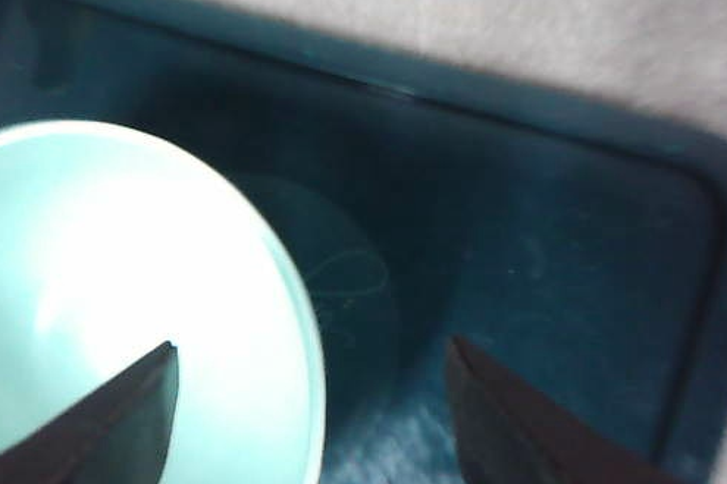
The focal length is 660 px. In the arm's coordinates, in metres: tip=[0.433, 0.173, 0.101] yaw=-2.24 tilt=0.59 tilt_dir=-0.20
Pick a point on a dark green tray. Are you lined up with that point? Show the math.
Dark green tray: pixel (563, 229)
Spot straight below the gripper: (328, 355)
Gap right in the picture ≈ 0.050 m
Gap up in the picture ≈ 0.030 m
Picture right, in the arm's axes = (cos(yaw), sin(yaw)) = (cos(-2.24), sin(-2.24)) = (-0.620, -0.784)
Picture up, in the arm's axes = (-sin(yaw), cos(yaw)) = (0.784, -0.620)
Move = gap right × picture right + gap up × picture up = 0.050 × (-0.620, -0.784) + 0.030 × (0.784, -0.620) = (-0.007, -0.058) m
New position = tip + move = (0.433, 0.173) + (-0.007, -0.058) = (0.426, 0.115) m
Distance to move = √((-0.007)² + (-0.058)²) = 0.058 m
Lined up (within 0.02 m)? 0.058 ≥ 0.02, so no
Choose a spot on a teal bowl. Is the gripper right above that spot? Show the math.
Teal bowl: pixel (53, 248)
Spot straight below the gripper: (328, 355)
Gap right in the picture ≈ -0.087 m
Gap up in the picture ≈ 0.026 m
Picture right, in the arm's axes = (cos(yaw), sin(yaw)) = (cos(-2.24), sin(-2.24)) = (-0.620, -0.784)
Picture up, in the arm's axes = (-sin(yaw), cos(yaw)) = (0.784, -0.620)
Move = gap right × picture right + gap up × picture up = -0.087 × (-0.620, -0.784) + 0.026 × (0.784, -0.620) = (0.074, 0.052) m
New position = tip + move = (0.433, 0.173) + (0.074, 0.052) = (0.507, 0.225) m
Distance to move = √(0.074² + 0.052²) = 0.090 m
Lined up (within 0.02 m)? 0.090 ≥ 0.02, so no
